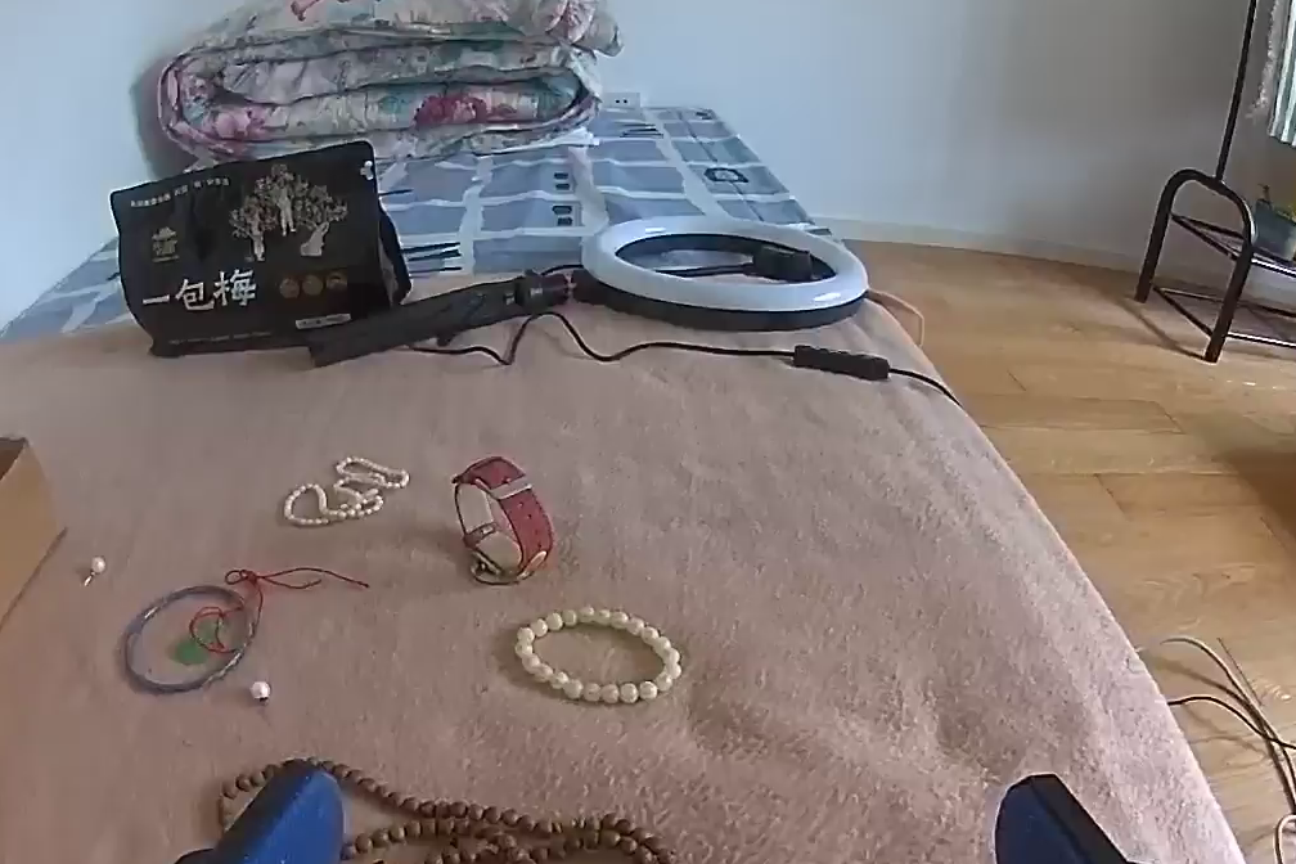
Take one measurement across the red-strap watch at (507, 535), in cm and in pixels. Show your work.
True size ~ 6.1 cm
Endpoints: (484, 458), (521, 579)
Size in the image = sqrt((521 - 484)**2 + (579 - 458)**2) = 127 px
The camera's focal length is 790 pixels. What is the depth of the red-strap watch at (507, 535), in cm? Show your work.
Depth = focal length * true size / size in the image = 790 * 6.1 / 127 = 37.9 cm
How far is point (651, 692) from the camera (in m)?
0.33
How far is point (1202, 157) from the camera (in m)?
1.61
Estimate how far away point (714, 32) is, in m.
1.43
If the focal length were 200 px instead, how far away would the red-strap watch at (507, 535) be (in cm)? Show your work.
Depth = focal length * true size / size in the image = 200 * 6.1 / 127 = 9.6 cm
